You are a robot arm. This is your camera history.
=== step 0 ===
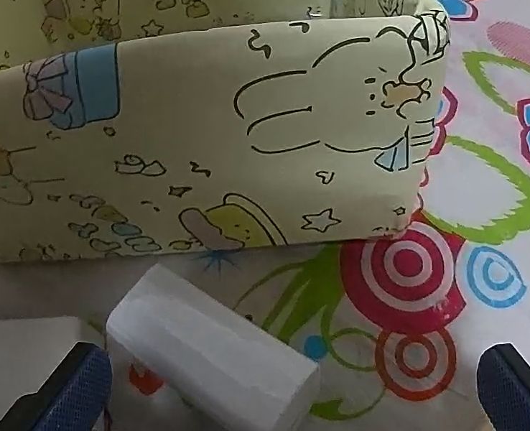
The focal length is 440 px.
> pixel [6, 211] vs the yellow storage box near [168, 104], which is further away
pixel [6, 211]
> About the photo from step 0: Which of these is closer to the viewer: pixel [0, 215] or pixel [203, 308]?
pixel [203, 308]
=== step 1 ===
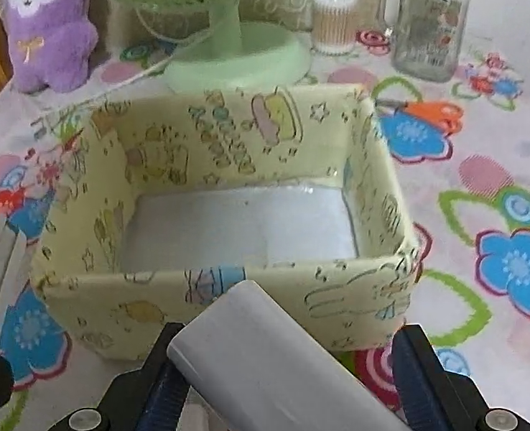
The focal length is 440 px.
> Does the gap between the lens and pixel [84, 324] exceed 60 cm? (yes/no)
no
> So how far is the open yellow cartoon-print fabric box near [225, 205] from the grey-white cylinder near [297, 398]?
27.1 cm
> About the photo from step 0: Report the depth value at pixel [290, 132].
11.8 cm
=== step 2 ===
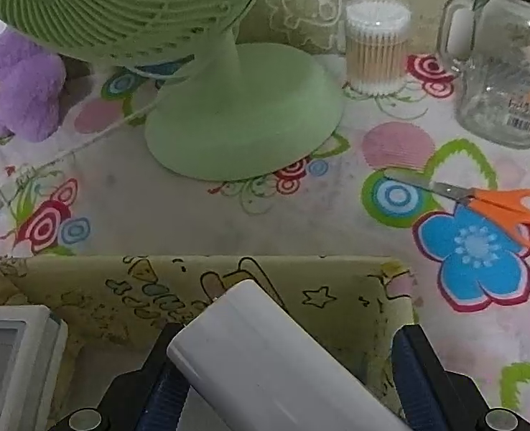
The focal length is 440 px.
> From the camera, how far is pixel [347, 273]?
16.6 cm
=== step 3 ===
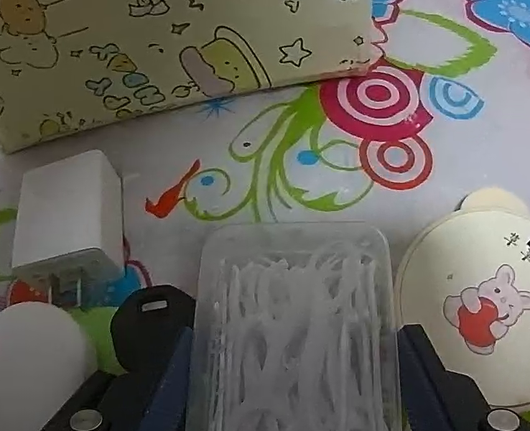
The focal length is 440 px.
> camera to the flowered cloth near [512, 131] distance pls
17.3 cm
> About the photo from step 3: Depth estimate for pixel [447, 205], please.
15.9 cm
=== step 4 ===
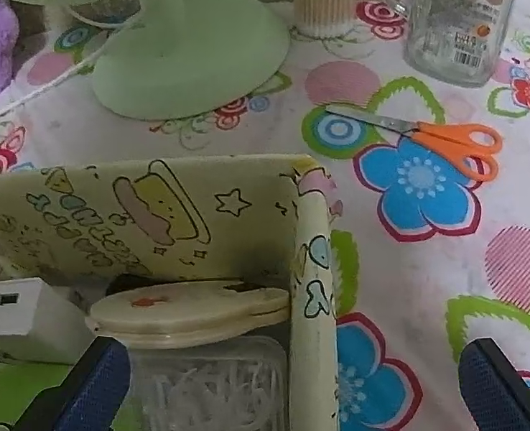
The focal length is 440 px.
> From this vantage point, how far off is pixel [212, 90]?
32.6 cm
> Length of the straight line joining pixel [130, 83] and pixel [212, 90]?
7.1 cm
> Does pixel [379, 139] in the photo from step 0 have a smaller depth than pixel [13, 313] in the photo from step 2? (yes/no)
yes
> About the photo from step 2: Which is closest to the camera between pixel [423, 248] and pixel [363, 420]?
pixel [363, 420]
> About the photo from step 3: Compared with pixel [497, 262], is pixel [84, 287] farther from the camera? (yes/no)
yes
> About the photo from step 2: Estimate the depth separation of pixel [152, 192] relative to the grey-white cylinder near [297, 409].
26.0 cm
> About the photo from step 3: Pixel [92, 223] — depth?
14.9 cm
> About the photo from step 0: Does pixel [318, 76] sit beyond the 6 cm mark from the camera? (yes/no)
yes
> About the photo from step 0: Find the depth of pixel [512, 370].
8.7 cm
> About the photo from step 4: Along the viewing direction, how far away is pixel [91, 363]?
9.6 cm
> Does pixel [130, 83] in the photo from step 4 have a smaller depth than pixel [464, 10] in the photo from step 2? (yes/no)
no
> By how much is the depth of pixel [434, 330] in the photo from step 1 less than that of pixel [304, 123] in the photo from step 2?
7.1 cm
